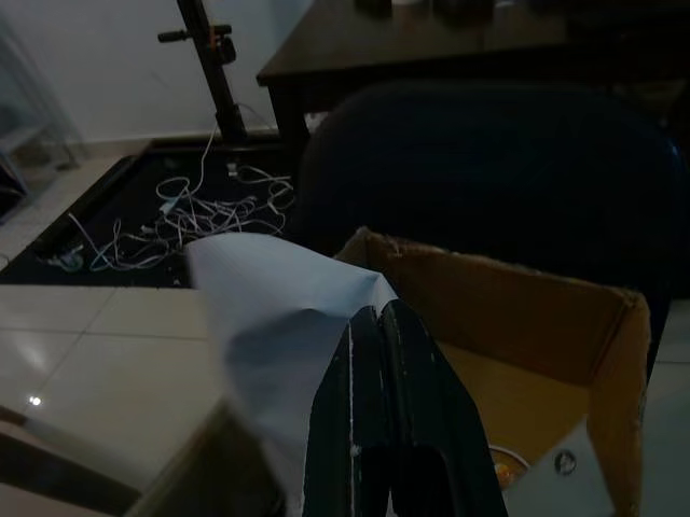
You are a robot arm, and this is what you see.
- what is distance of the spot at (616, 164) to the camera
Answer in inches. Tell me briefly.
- Approximately 15.2 inches.
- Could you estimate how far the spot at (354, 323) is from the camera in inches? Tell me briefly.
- Depth: 3.7 inches.
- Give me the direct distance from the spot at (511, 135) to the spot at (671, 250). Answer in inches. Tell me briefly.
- It comes to 6.8 inches.
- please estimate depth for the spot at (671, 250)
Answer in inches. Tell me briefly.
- The camera is 14.9 inches from the spot at (671, 250).
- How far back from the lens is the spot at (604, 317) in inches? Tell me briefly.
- Roughly 16.2 inches.
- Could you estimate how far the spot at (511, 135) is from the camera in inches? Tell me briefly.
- Looks like 16.7 inches.
